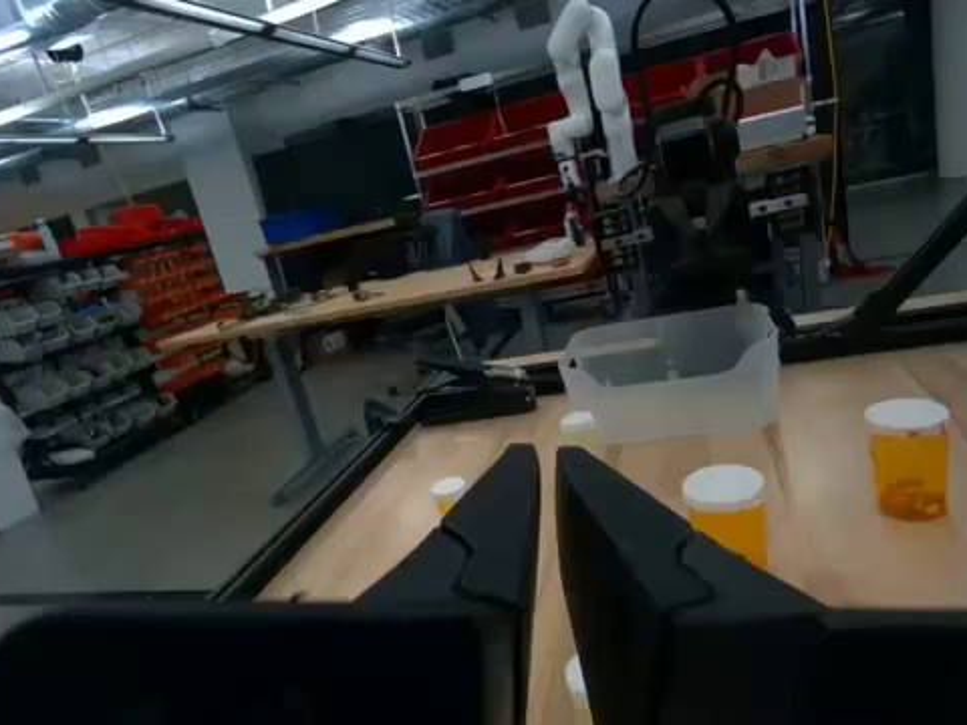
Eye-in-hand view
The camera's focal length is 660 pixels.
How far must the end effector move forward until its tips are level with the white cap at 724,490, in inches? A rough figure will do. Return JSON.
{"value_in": 9}
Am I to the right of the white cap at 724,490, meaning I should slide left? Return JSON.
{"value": false}
